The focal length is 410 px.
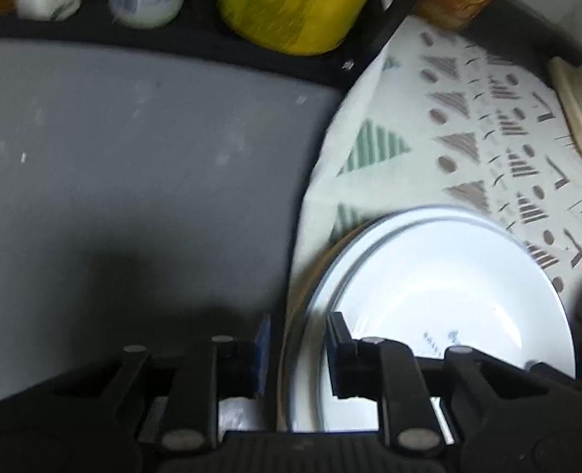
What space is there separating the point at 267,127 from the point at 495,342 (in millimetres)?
198

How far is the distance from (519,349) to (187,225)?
0.216 metres

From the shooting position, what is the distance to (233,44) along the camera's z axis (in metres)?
0.245

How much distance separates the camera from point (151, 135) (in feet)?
0.758

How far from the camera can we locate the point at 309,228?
22.7cm

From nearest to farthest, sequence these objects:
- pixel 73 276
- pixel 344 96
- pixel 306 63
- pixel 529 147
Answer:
pixel 73 276 → pixel 306 63 → pixel 344 96 → pixel 529 147

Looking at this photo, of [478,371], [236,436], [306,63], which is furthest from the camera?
[306,63]

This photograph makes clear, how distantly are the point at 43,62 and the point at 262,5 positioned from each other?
153 millimetres

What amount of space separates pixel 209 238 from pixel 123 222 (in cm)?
5.0

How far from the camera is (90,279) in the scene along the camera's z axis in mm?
196

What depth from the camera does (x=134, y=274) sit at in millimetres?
205

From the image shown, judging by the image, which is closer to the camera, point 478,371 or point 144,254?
point 478,371

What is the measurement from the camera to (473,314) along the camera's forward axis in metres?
0.215

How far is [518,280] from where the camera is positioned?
216 millimetres

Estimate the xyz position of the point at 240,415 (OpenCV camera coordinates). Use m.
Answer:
(-0.027, 0.094, 0.198)

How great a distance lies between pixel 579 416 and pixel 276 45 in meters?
0.255

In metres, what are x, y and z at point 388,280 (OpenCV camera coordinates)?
(0.048, 0.022, 0.195)

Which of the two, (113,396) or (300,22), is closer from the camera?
(113,396)

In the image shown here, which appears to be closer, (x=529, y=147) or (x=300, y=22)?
(x=300, y=22)

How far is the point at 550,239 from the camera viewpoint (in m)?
0.318

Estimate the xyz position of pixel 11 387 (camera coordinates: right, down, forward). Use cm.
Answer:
(-14.7, 7.9, 16.4)

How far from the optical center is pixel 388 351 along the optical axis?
99 mm
